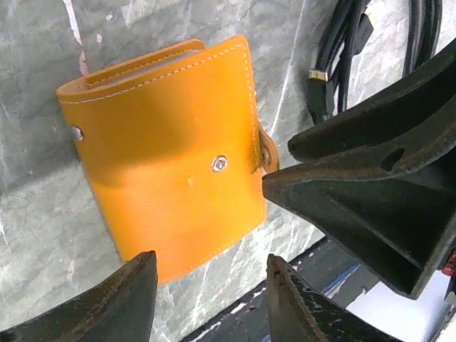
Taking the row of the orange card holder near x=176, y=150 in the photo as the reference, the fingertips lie below it.
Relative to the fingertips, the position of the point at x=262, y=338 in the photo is lower.
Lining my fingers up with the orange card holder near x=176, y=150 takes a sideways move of 16 mm to the left.
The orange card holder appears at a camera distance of 175 mm.
